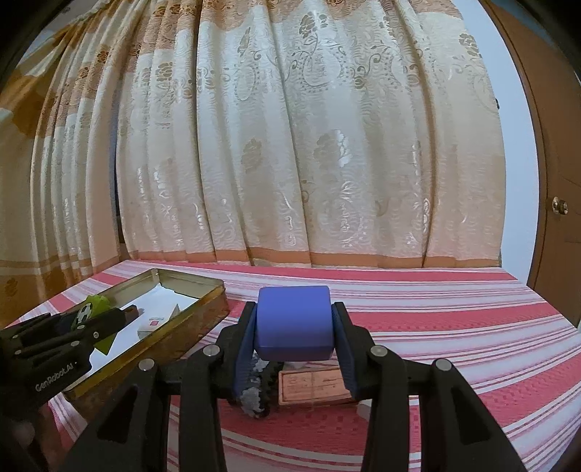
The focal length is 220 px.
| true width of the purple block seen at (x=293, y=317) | 0.037 m |
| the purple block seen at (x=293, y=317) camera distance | 0.107 m |
